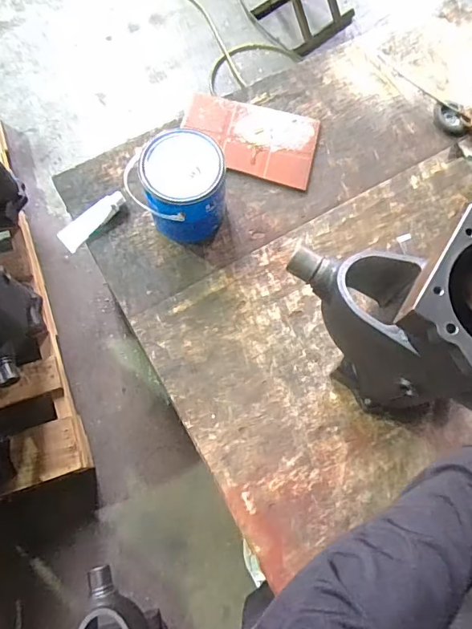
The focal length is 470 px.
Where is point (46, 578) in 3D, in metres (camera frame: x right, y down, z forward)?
(-0.496, 0.692, 1.241)

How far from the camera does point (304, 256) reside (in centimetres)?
72.4

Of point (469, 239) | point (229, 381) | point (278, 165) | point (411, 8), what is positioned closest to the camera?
point (469, 239)

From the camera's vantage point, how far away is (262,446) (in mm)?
863

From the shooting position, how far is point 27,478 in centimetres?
117.4

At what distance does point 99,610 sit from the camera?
102.5cm

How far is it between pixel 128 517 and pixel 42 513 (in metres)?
0.23

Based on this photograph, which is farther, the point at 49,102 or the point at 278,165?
the point at 49,102

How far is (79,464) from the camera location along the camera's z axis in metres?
1.21

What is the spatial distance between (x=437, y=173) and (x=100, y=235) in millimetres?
734

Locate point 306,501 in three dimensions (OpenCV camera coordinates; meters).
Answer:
(0.124, 0.330, 0.837)

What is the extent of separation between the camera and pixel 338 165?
1026 mm

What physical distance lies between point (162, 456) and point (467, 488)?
1.09m

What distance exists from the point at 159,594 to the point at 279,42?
186.8 centimetres

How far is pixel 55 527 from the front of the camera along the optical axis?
1.27m

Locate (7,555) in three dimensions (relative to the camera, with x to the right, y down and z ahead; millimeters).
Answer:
(-602, 636, 1247)

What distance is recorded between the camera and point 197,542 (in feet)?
4.20

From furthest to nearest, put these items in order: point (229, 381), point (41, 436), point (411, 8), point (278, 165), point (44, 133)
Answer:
point (411, 8)
point (44, 133)
point (41, 436)
point (278, 165)
point (229, 381)

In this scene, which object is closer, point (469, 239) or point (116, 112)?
point (469, 239)

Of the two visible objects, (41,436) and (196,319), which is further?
(41,436)

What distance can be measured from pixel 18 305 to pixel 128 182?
1.462 feet

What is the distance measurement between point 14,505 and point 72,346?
44.8cm

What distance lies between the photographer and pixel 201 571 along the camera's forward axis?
1.25m
